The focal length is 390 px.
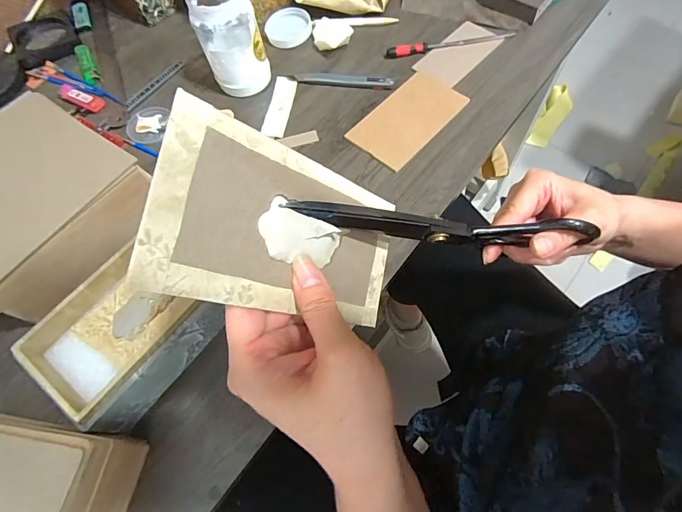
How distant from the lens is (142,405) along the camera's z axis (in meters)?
0.37

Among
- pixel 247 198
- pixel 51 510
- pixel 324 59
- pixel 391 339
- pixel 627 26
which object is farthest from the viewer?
pixel 627 26

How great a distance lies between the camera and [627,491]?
0.597ft

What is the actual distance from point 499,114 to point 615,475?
448 mm

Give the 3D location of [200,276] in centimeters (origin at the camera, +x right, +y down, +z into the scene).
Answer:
(-6.4, 0.9, 18.3)

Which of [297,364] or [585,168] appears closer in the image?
[297,364]

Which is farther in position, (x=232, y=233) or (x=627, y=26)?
(x=627, y=26)

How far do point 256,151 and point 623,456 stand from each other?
0.25 metres

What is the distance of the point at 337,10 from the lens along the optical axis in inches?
23.90

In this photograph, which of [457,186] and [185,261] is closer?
[185,261]

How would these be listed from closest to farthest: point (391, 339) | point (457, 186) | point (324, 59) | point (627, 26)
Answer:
point (457, 186) → point (324, 59) → point (391, 339) → point (627, 26)

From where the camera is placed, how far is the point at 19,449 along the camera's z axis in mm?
300

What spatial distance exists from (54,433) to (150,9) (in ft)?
2.03

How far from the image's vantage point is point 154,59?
614 millimetres

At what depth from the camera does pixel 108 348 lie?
368mm

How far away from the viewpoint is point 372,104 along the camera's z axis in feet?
1.76

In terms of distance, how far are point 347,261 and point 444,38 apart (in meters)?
0.51

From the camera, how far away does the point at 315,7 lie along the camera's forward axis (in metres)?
0.60

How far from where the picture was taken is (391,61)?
570mm

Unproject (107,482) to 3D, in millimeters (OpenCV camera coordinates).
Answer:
(-183, 178, 315)

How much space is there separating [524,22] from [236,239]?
62.3 cm

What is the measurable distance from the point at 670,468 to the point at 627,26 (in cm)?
210.6

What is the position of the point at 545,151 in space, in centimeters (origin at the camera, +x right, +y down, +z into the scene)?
(73.6, -37.5, 135.1)
